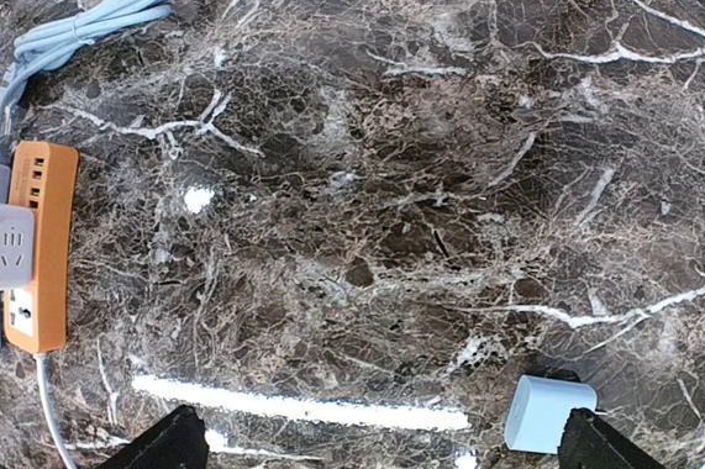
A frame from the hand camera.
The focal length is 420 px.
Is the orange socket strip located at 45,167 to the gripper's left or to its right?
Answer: left
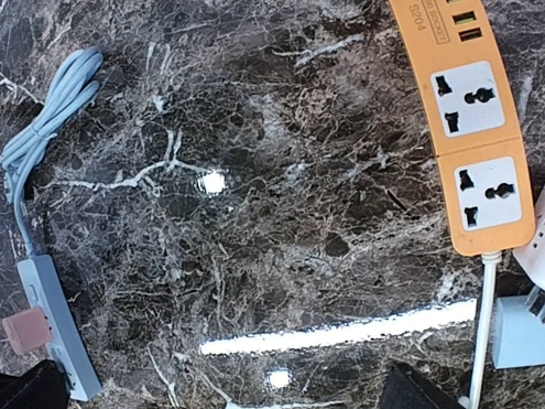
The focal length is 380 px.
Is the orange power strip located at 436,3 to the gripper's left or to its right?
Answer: right
